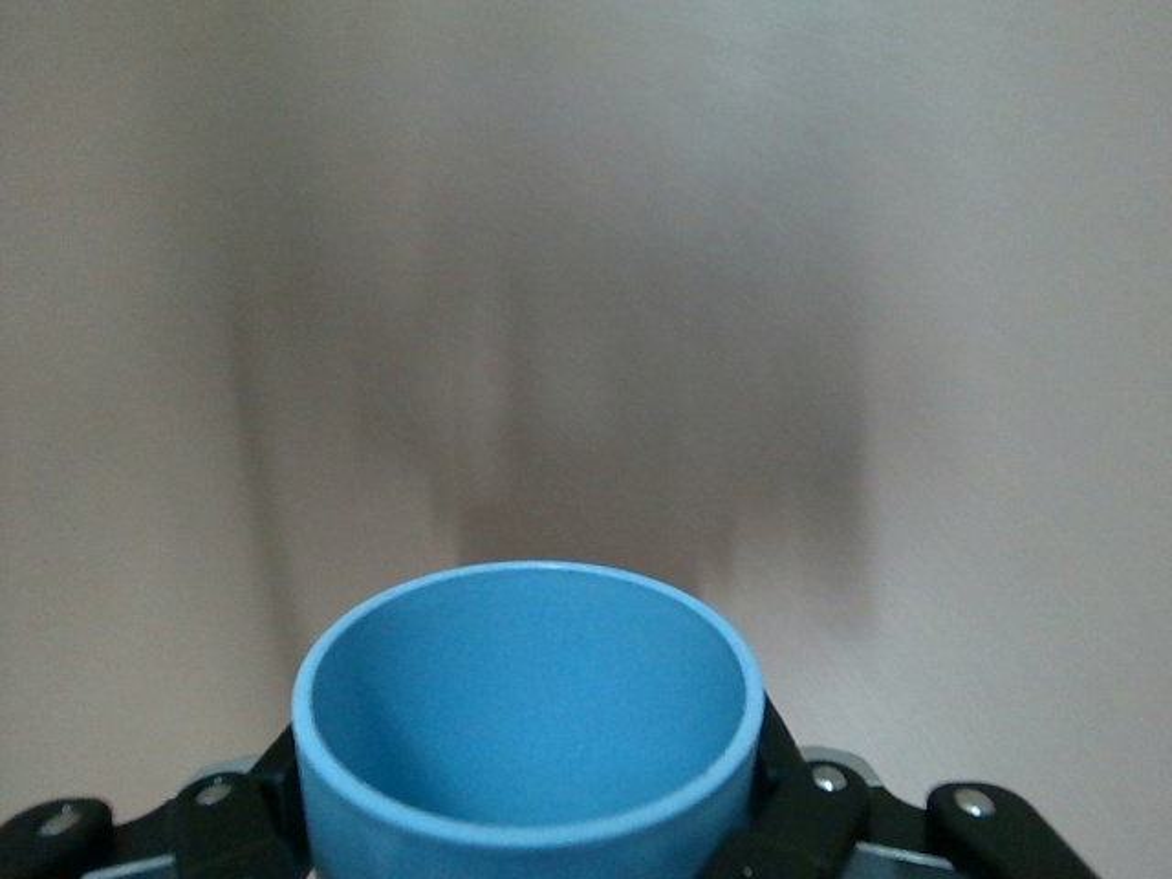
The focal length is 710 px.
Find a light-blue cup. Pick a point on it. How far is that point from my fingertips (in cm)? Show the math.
Where the fingertips would meet: pixel (543, 700), depth: about 16.4 cm
Light-blue cup: pixel (510, 718), depth: about 15.7 cm
Ahead = object depth - fingertip depth = 15.7 - 16.4 = -0.7 cm
Right of the fingertips: about -0.7 cm
Down from the fingertips: about 0.2 cm
Distance = sqrt(ahead^2 + right^2 + down^2) = sqrt((-0.7)^2 + (-0.7)^2 + 0.2^2) = 1.0 cm
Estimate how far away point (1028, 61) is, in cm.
17.8
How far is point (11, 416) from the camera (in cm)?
25.2
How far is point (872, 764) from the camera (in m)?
0.187
